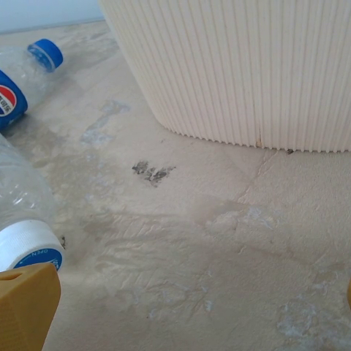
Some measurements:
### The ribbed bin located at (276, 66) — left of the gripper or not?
no

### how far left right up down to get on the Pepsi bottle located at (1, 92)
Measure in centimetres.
The lateral and vertical move bringing the gripper in line with the Pepsi bottle located at (1, 92) is 17.7 cm left and 2.4 cm up.

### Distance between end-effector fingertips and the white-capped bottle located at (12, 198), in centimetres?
The gap between the jaw tips and the white-capped bottle located at (12, 198) is about 12.1 cm.

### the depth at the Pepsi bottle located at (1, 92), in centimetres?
Relative to the camera, the Pepsi bottle located at (1, 92) sits at a depth of 24.9 cm.

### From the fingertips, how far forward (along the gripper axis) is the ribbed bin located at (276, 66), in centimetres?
The approach-axis offset between the TCP and the ribbed bin located at (276, 66) is 8.7 cm.

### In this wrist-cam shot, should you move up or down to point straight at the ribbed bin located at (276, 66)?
In this camera frame, the fingers aim at the ribbed bin located at (276, 66) once they move up.

